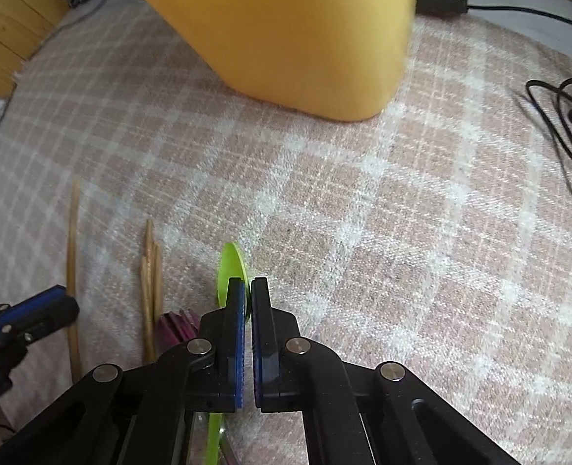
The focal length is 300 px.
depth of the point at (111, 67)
9.3 inches.
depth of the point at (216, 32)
4.5 inches.
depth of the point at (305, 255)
6.0 inches.
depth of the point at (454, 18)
6.1 inches.
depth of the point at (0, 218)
9.7 inches.
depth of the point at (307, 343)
3.3 inches.
